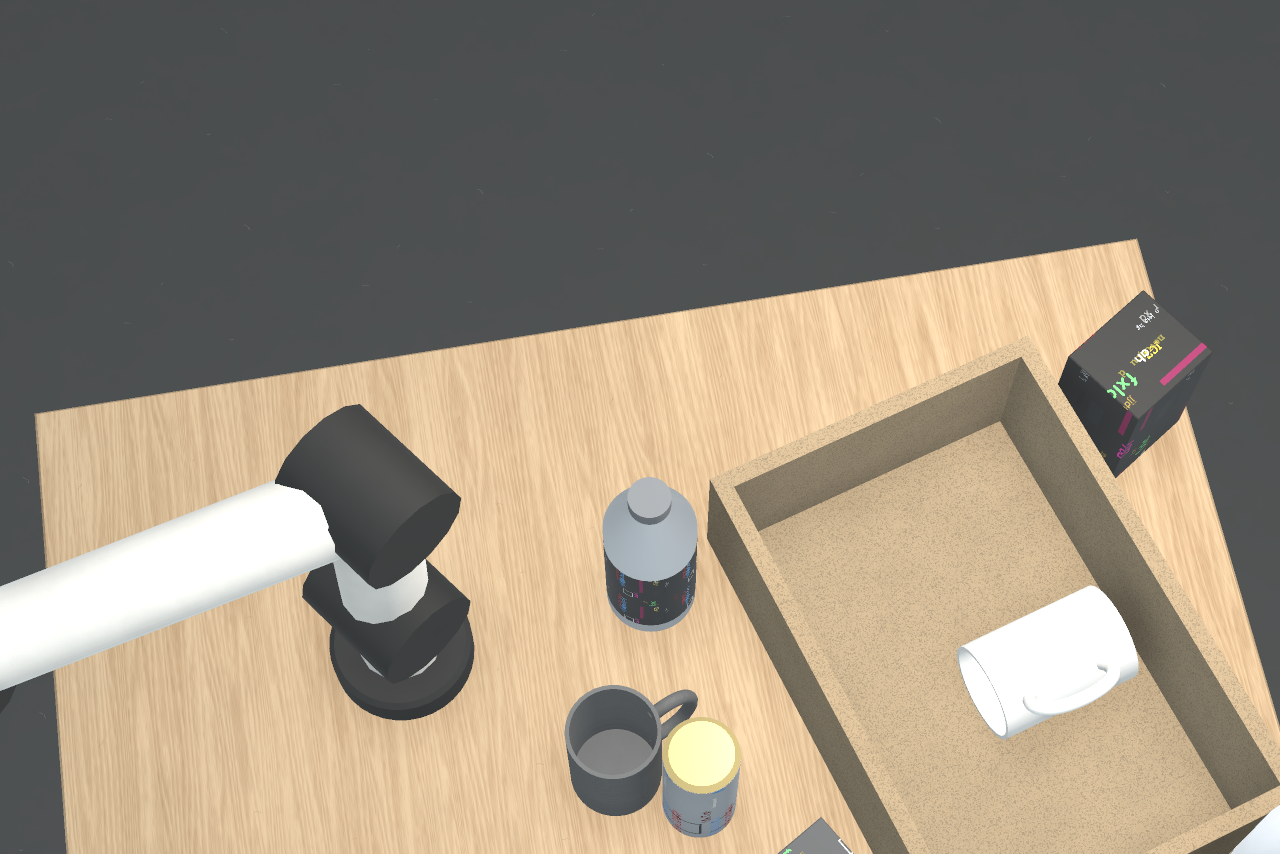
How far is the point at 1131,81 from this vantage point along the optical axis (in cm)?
265.0

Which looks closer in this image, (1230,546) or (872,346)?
(872,346)

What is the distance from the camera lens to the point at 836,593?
5.672 feet

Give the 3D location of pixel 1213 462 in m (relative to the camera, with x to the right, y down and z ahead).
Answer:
(0.613, 0.038, 2.460)

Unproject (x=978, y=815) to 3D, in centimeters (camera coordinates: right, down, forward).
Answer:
(24.4, 28.0, 166.0)

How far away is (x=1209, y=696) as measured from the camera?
5.267ft

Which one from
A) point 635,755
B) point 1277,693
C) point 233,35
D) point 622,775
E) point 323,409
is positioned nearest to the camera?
point 622,775

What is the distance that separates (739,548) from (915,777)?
21.4cm

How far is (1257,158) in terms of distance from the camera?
260.8cm

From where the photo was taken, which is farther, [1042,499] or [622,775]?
[1042,499]

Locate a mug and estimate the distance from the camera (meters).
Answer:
(1048,662), 1.630 meters

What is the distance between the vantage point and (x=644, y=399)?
5.897 feet

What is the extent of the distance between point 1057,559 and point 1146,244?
0.92 metres

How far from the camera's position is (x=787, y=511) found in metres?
1.74

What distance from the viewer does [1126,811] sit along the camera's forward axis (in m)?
1.66

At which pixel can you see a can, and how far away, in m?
(700, 776), 1.540 m

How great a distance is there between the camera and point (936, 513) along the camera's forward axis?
1.75m

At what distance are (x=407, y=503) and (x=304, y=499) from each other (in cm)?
6.8

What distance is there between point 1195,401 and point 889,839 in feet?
3.46
